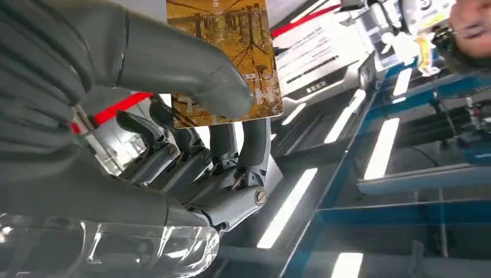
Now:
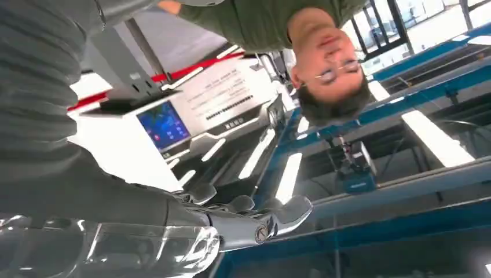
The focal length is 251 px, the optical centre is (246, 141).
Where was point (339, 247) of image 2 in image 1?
[445, 222]
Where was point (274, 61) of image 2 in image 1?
[387, 9]
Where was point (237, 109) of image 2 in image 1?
[319, 72]
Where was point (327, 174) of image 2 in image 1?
[431, 143]
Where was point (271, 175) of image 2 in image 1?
[361, 140]
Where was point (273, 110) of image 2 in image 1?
[365, 70]
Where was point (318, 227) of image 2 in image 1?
[420, 199]
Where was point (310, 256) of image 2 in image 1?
[410, 227]
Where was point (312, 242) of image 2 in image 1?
[415, 213]
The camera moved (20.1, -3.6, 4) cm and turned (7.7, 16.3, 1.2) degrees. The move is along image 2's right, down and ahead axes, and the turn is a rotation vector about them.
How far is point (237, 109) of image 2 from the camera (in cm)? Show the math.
Match in image 1: (319, 72)
Lens distortion: small
Corrected for the turn = (319, 72) rotated by (-7.7, -16.3, -1.2) degrees = (244, 109)
Parallax in x = 244 − 237 = 7 px, too small to triangulate
Depth by eye ≈ 619.8 cm
